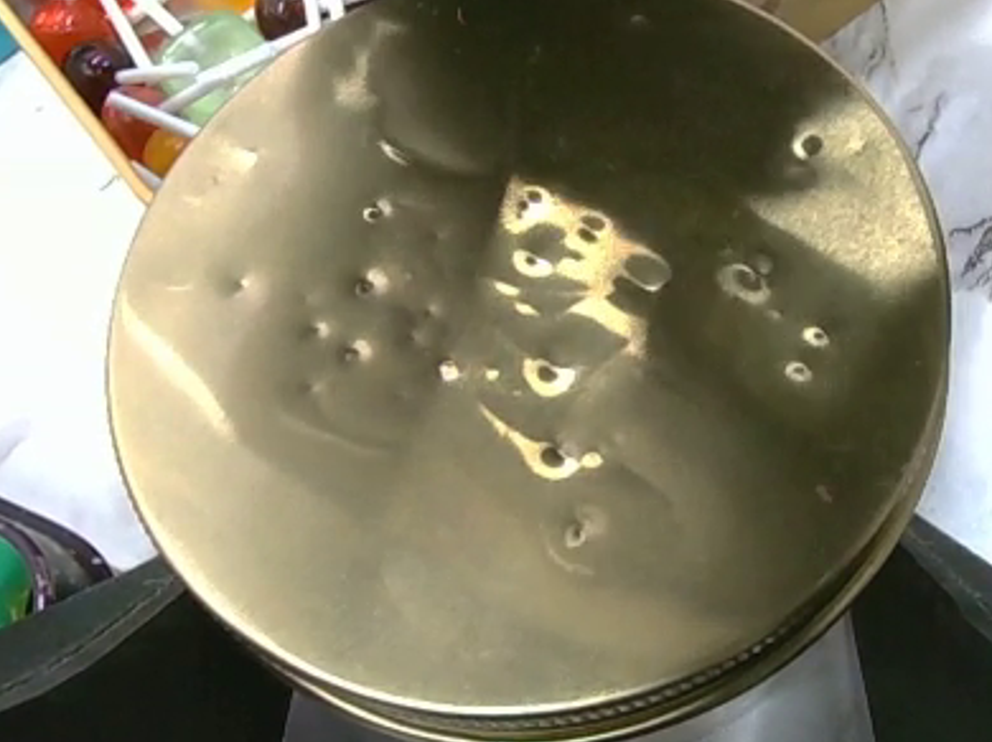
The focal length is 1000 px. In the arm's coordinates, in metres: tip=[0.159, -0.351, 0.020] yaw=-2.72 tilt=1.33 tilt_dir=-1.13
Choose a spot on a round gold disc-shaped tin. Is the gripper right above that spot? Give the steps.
Round gold disc-shaped tin: at (527, 362)
Going straight down, the gripper lands at: (584, 518)
Error right in the picture ≈ 0.001 m
Error up in the picture ≈ -0.005 m, after correcting for the viewing angle (in raw pixels, the point is above the landing spot)
Picture right, in the arm's axes = (cos(yaw), sin(yaw)) = (cos(-2.72), sin(-2.72)) = (-0.912, -0.409)
Picture up, in the arm's axes = (-sin(yaw), cos(yaw)) = (0.409, -0.912)
Move = error right · picture right + error up · picture up = 0.001 · (-0.912, -0.409) + (-0.005) · (0.409, -0.912) = (-0.003, 0.004) m
New position = tip + move = (0.159, -0.351) + (-0.003, 0.004) = (0.156, -0.347) m
Distance to move = √((-0.003)² + 0.004²) = 0.005 m
Lined up (within 0.02 m)? 0.005 < 0.02, so yes
